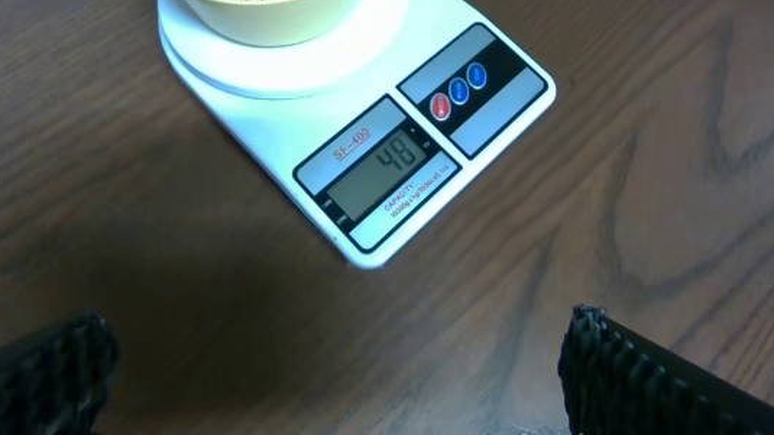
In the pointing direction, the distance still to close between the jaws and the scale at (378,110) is 16.3cm.
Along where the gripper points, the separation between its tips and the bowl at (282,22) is 15.1cm.
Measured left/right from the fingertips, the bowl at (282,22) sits 2.6cm left.
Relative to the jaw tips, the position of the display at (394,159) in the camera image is higher.
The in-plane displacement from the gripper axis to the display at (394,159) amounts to 2.7cm right and 2.4cm down.
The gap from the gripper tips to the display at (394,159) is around 14.9cm.
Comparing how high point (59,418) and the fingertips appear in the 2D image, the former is lower.
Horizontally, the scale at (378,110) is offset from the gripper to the right.
